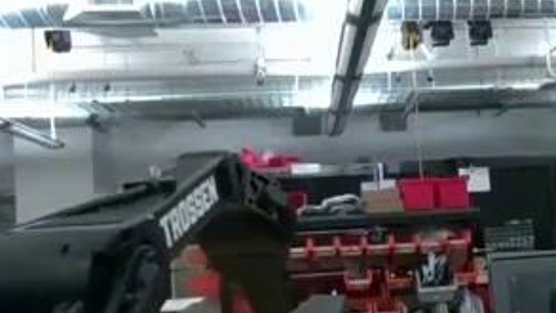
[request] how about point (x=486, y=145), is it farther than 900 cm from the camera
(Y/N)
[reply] N
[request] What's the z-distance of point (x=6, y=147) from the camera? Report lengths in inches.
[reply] 209.9 in
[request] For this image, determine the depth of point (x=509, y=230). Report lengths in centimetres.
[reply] 384.8 cm
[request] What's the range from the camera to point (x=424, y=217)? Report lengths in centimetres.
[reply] 231.3 cm
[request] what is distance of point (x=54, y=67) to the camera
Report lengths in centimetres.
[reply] 497.7 cm
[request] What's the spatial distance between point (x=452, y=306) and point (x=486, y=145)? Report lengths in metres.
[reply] 3.159 m
